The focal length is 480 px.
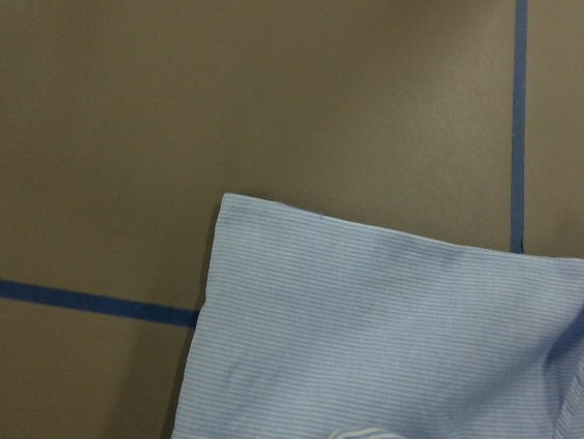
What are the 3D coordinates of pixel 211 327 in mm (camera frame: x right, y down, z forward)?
(-46, 62, 275)

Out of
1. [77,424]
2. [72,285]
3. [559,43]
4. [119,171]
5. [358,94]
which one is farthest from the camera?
[559,43]

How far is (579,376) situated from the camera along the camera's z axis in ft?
0.939

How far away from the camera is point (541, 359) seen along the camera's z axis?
0.291m

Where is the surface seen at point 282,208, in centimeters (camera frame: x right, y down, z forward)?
(-0.6, -0.7, 29.4)

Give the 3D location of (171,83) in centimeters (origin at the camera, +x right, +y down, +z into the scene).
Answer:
(-8.0, -9.0, 32.1)

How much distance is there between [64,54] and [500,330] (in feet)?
1.072

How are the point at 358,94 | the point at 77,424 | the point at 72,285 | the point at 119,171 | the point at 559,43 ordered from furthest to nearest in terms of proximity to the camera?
the point at 559,43 > the point at 358,94 > the point at 119,171 > the point at 72,285 > the point at 77,424

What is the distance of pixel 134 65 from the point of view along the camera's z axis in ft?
1.055

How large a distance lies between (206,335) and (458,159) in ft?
0.672

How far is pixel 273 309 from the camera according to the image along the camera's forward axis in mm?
279

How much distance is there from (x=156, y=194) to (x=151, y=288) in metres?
0.058

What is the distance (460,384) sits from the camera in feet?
0.906

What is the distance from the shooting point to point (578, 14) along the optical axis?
0.375 meters

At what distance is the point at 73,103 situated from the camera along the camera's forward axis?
0.310 meters

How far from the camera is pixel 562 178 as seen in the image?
1.106 ft

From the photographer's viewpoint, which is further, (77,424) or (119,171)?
(119,171)

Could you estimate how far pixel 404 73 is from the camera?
13.54 inches

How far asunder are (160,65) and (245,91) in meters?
0.058

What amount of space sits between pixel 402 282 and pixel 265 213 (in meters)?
0.094

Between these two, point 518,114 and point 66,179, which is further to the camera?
point 518,114

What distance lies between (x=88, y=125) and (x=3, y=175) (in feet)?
0.188

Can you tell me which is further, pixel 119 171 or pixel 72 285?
pixel 119 171
